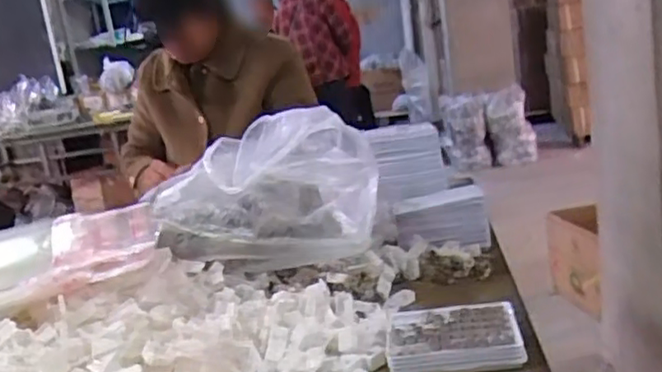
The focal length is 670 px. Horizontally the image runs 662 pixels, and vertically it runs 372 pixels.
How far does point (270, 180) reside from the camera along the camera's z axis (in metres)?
0.806

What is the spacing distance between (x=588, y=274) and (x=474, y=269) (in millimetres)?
1525

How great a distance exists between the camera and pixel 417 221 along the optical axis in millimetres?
938

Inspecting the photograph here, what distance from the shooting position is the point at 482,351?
62.5 centimetres

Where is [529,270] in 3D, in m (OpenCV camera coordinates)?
(0.771, 0.329, 2.592)

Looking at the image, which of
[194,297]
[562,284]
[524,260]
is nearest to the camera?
[194,297]

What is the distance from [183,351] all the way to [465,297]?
14.83 inches

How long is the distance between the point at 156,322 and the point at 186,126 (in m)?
0.942

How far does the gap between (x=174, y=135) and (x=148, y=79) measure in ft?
0.458

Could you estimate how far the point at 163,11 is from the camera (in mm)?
1280

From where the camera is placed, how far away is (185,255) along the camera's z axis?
819 millimetres

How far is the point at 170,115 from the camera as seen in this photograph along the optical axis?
5.002 feet

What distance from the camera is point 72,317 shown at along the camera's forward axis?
0.614 meters

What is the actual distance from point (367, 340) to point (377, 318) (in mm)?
63

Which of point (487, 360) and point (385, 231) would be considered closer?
point (487, 360)

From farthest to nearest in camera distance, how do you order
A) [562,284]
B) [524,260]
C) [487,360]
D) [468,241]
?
1. [524,260]
2. [562,284]
3. [468,241]
4. [487,360]

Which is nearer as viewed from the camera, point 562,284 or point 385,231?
point 385,231

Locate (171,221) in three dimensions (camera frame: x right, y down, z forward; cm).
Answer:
(-20.5, 4.6, 85.8)

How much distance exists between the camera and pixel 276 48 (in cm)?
133.6

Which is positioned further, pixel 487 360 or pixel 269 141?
pixel 269 141

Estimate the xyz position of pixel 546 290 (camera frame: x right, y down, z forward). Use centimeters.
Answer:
(80.6, 39.0, 249.1)

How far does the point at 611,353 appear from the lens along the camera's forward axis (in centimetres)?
195.5

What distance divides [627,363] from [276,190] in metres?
1.456
